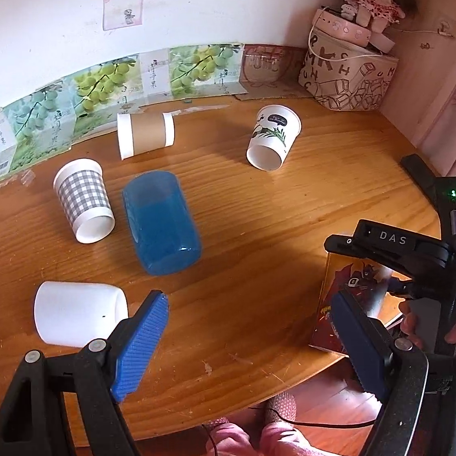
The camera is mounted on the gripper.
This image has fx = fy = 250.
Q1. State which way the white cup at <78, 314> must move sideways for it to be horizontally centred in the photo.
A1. right

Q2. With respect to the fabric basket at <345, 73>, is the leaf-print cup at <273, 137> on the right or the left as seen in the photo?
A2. left

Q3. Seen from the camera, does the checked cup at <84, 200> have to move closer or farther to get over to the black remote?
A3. farther

